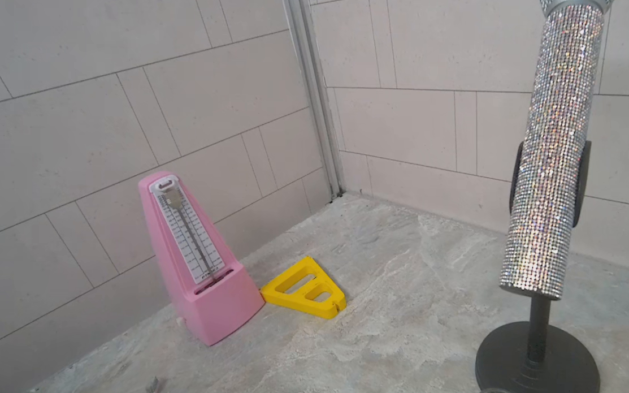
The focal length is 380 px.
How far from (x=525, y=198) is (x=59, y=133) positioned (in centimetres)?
59.7

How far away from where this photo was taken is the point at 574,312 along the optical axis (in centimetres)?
39.1

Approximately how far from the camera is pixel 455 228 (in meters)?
0.60

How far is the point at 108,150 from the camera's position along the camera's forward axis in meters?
0.62

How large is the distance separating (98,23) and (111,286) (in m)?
0.35

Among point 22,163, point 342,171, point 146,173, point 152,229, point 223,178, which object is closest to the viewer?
point 152,229

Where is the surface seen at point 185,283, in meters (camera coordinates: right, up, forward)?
(-0.158, -0.105, 0.506)

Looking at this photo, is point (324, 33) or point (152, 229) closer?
point (152, 229)

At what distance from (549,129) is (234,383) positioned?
0.41 metres

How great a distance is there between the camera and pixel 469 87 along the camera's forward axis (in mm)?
502

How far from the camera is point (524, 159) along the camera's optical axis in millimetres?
236

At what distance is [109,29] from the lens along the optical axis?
60.4 centimetres

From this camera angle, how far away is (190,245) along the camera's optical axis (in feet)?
1.64

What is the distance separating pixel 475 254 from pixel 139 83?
551 mm

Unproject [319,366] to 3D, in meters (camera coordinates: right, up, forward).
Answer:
(0.007, -0.188, 0.436)

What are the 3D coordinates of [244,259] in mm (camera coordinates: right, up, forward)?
(-116, -107, 690)

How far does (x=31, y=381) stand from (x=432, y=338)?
58.1 cm

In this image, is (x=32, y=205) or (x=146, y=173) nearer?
(x=32, y=205)

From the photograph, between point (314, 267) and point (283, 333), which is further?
point (314, 267)

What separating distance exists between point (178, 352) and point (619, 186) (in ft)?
1.94

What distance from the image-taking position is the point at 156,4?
2.073 ft

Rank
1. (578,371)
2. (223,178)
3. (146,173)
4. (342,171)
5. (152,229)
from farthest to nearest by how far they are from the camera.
(342,171) → (223,178) → (146,173) → (152,229) → (578,371)

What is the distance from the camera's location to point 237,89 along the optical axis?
2.351 feet
